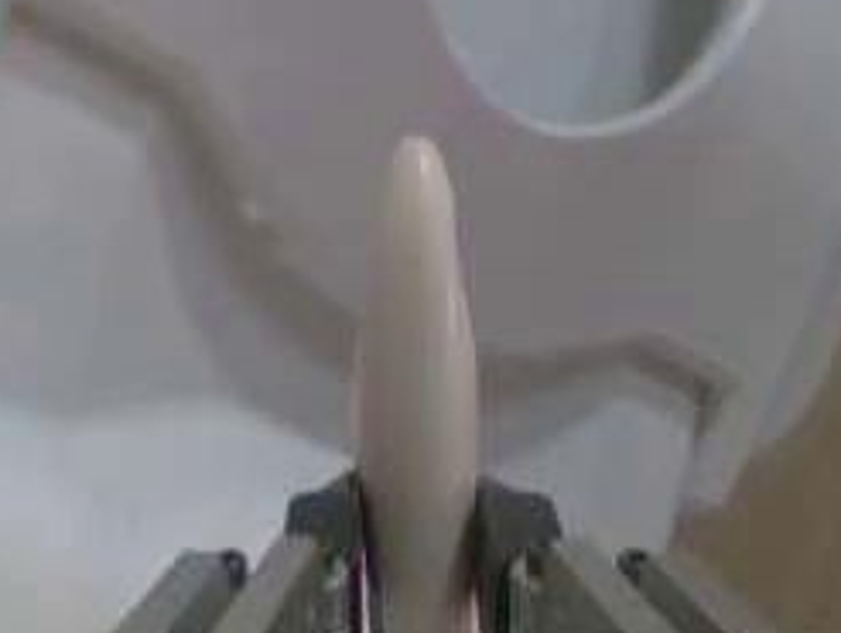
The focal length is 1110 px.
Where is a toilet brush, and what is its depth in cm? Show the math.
Location: (411, 367)
Opposite edges: (357, 395), (480, 395)
Span in pixels = 480 − 357 = 123 px
Physical span ≈ 2.0 cm
Distance = focal length × physical span / span in pixels = 1110 × 2.0 / 123 = 18.0 cm
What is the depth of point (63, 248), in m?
0.33
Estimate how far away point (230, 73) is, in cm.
33.7
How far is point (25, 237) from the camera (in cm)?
32.6
